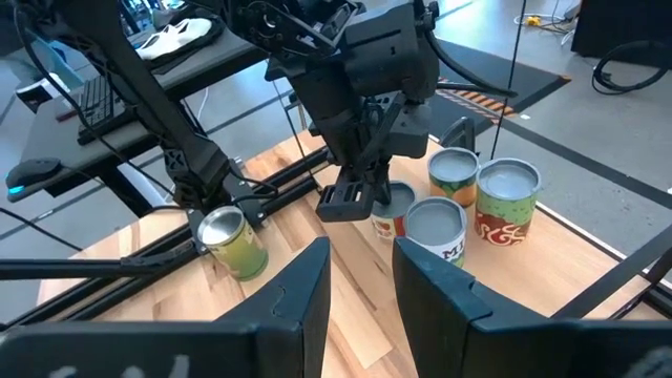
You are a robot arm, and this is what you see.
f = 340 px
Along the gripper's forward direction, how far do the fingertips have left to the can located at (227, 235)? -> About 31.8cm.
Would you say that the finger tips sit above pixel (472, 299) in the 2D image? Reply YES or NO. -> YES.
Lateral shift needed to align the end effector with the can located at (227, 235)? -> 15.4cm to the left.
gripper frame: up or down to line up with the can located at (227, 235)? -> Down.
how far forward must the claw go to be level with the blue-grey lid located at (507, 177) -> About 26.4cm.
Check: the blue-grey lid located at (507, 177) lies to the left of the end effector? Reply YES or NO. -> NO.
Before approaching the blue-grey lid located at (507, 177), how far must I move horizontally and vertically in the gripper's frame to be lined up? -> 18.3cm to the right, then 6.3cm down.
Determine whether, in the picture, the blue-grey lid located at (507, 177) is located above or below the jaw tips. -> Above.
